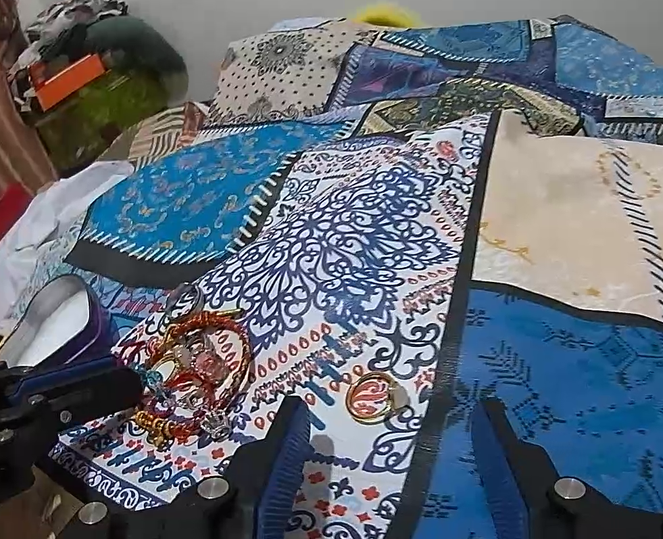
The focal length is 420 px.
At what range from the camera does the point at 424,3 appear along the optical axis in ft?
3.94

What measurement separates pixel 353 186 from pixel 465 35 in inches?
25.33

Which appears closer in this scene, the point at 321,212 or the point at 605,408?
the point at 605,408

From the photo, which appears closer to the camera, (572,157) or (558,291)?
(558,291)

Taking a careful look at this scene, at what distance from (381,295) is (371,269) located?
0.02 m

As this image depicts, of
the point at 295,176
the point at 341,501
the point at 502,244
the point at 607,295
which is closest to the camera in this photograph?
the point at 341,501

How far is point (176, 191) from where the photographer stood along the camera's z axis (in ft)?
1.24

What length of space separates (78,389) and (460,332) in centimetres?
15.0

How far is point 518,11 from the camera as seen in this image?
110.8 cm

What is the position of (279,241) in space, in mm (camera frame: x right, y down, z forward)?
(-26, -14, 207)

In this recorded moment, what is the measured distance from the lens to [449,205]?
218 millimetres

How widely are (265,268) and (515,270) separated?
0.379ft

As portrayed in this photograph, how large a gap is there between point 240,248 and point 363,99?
41.0cm

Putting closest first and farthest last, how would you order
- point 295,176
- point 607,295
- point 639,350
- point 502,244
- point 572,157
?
point 639,350
point 607,295
point 502,244
point 572,157
point 295,176

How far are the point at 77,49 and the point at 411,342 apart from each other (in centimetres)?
175.4

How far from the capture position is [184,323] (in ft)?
0.63

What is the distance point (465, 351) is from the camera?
5.64 inches

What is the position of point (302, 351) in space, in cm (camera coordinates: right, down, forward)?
(-1.2, 3.2, 16.3)

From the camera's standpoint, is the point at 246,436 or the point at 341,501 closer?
the point at 341,501

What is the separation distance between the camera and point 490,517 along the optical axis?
3.57 inches

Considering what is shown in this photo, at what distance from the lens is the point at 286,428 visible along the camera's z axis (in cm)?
10.0

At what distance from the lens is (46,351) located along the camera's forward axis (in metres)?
0.23

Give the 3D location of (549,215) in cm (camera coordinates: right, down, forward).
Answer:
(12.4, -3.3, 21.6)
